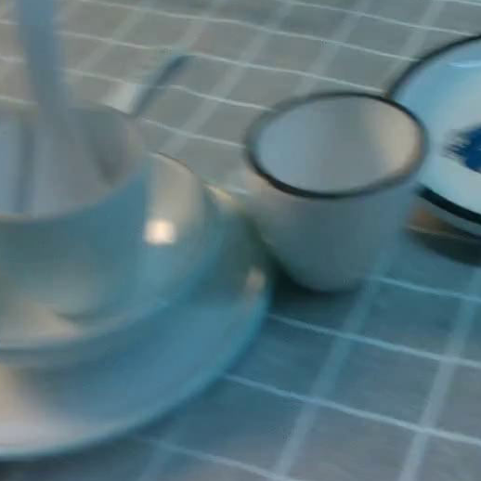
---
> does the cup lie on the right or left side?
Right
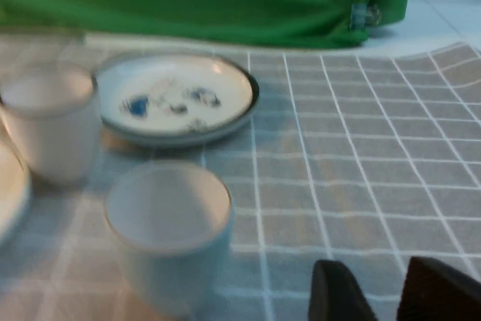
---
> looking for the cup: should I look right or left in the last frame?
Left
